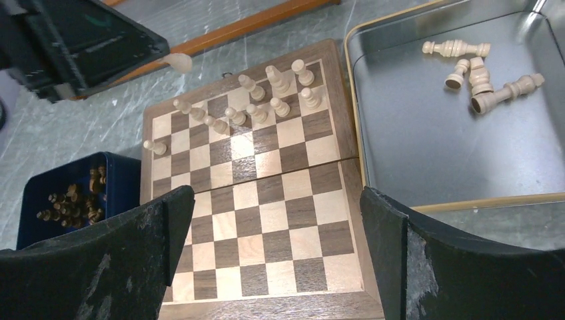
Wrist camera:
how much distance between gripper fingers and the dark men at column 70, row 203 Close to 43.3 centimetres.
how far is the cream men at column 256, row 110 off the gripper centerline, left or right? For the cream men at column 256, row 110: 3.0 centimetres to the left.
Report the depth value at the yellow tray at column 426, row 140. Depth: 28.3 centimetres.
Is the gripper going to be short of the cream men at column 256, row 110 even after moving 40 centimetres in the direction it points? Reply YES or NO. NO
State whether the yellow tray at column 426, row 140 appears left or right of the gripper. The answer is right.
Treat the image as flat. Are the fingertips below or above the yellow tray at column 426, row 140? In the image, the fingertips are below the yellow tray at column 426, row 140.
